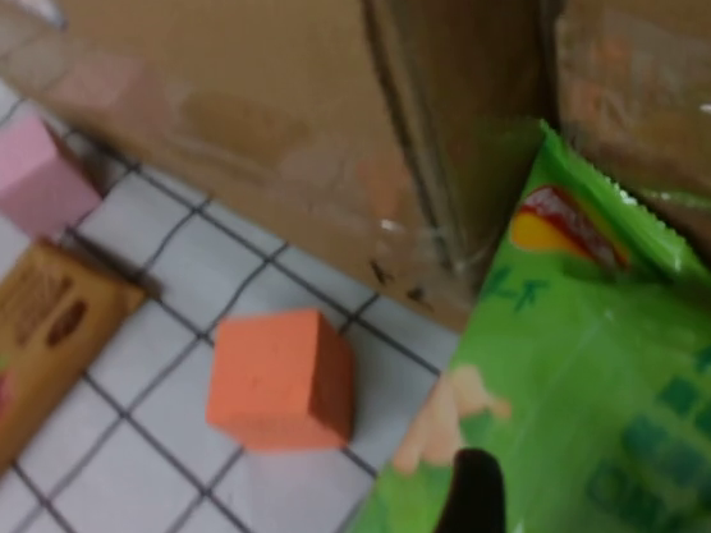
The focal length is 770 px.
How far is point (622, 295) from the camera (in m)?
0.18
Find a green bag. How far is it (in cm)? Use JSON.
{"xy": [613, 396], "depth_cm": 16.7}
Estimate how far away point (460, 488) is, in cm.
9.9
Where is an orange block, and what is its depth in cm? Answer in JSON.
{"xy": [280, 381], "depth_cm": 24.2}
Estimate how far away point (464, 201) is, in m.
0.19
